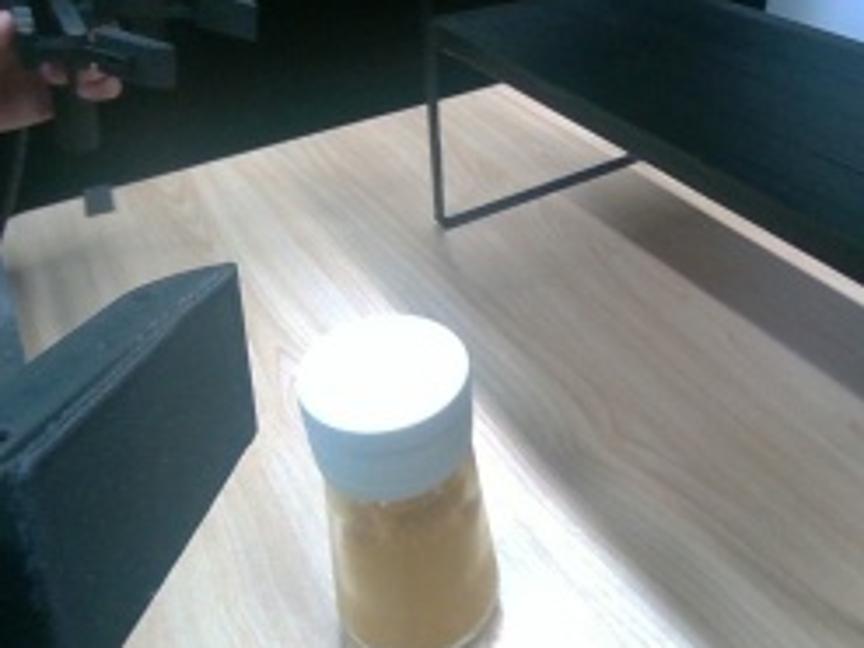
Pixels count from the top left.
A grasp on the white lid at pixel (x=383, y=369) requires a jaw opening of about 6.3 cm.
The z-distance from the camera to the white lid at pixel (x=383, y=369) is 29.4 cm.
